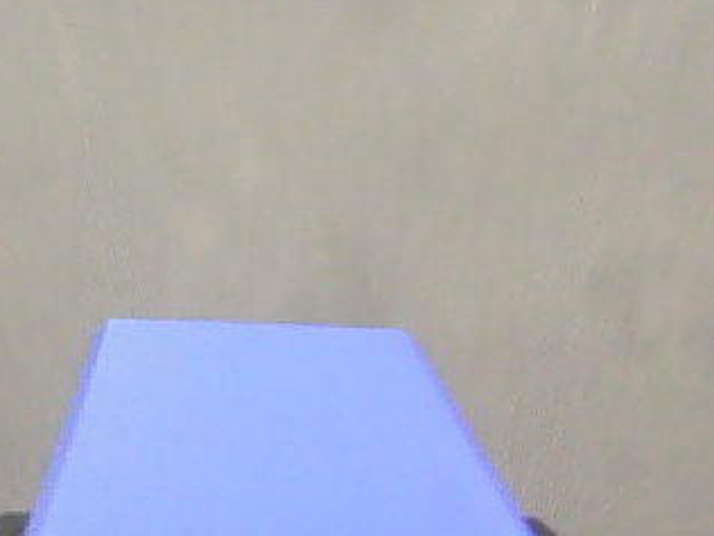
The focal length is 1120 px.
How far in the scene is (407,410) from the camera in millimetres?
127

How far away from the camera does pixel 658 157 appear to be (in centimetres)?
48.6

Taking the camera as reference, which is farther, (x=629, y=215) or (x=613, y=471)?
(x=629, y=215)

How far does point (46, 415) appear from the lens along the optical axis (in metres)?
0.395

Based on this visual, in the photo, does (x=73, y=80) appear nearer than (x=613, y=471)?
No

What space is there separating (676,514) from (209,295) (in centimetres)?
18.6

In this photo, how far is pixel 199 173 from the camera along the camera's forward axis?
0.470 metres

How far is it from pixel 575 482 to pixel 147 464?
0.995 ft

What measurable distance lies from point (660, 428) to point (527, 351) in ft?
0.176

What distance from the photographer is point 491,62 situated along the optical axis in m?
0.520

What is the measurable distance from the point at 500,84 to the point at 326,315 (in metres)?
0.149

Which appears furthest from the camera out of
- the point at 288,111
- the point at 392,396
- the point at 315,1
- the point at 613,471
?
the point at 315,1

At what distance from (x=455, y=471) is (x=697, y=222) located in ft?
1.233

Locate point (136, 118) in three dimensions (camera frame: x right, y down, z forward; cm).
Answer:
(-9.6, -6.5, 48.8)

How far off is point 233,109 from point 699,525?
0.839 ft

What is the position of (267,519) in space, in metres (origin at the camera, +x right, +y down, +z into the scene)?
(-0.008, 0.022, 0.099)

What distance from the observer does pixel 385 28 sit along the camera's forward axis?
0.531 m

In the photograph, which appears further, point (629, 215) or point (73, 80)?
point (73, 80)

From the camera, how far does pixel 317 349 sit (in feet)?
0.483

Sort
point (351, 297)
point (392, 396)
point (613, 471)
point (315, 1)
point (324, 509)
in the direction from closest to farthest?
point (324, 509) < point (392, 396) < point (613, 471) < point (351, 297) < point (315, 1)

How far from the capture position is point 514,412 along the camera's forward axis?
0.405 meters

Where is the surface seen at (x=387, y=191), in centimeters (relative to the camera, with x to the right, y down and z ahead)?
(1.3, -3.2, 46.9)

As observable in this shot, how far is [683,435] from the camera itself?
1.320 ft
